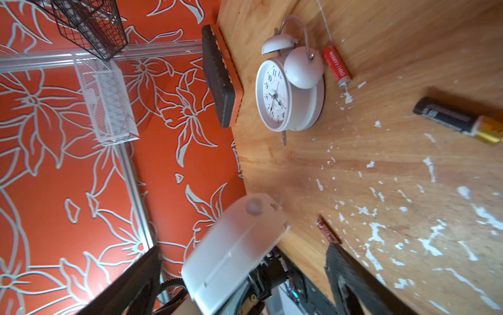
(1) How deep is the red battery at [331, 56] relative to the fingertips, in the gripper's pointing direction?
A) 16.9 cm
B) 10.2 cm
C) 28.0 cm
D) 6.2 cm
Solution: A
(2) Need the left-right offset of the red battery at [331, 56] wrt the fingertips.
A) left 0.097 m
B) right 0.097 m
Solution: B
